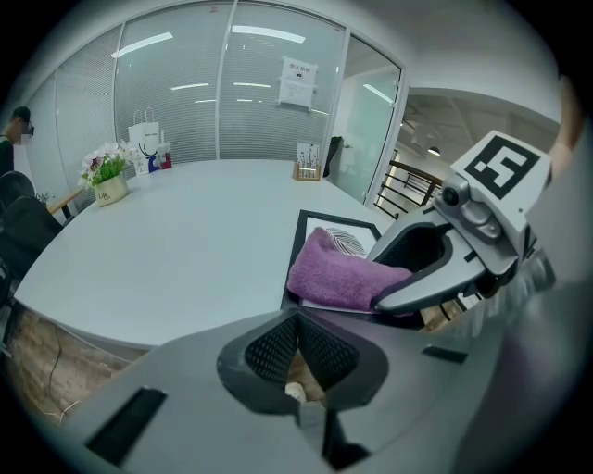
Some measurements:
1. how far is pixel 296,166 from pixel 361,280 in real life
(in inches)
19in or so.
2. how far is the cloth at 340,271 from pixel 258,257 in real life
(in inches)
4in or so.
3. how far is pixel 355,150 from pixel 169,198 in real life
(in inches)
106in or so.
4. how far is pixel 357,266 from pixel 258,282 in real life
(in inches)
4in or so.
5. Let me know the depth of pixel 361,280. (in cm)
Around 11cm.
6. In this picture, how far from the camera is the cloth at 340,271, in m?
About 0.11m.
